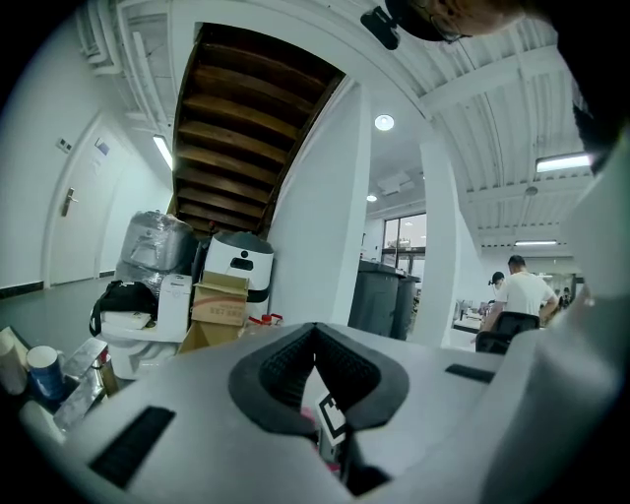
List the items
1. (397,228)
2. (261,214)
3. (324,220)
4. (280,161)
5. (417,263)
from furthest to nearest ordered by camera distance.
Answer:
(397,228), (417,263), (261,214), (280,161), (324,220)

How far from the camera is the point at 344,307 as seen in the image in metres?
0.593

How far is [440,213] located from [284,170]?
60.96 inches

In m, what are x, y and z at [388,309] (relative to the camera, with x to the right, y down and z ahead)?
(0.516, 0.408, 0.932)

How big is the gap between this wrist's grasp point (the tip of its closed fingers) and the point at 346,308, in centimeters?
54.2

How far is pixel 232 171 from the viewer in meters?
1.419

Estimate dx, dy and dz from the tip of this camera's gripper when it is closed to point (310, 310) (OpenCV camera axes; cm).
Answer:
(-2.5, 24.6, 60.4)

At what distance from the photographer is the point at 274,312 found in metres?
1.205

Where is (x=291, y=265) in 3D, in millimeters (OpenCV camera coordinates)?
(-162, 105, 1078)

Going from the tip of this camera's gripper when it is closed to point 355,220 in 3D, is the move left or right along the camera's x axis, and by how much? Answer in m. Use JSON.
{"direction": "right", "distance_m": 0.176}

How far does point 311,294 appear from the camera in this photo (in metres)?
0.745

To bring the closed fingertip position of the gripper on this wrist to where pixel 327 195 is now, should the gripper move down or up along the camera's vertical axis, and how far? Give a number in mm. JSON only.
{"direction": "up", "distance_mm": 380}

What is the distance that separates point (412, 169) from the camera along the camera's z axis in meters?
4.461

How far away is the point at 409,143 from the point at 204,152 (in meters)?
5.175

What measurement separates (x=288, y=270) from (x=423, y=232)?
6.637m

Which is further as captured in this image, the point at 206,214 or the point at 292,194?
the point at 206,214

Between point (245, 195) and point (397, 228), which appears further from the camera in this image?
point (397, 228)

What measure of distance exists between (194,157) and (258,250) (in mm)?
1289

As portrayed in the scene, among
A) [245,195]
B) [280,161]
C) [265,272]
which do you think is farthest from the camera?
[245,195]

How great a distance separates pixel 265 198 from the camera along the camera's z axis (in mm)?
1783

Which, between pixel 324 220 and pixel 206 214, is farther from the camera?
pixel 206 214

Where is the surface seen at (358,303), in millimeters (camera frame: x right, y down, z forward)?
(264, 311, 830)

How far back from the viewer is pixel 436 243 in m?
0.963

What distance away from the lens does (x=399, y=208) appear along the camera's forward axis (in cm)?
631.0

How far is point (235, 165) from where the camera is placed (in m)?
1.387

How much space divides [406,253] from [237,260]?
6741 mm

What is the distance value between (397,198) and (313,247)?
22.284 ft
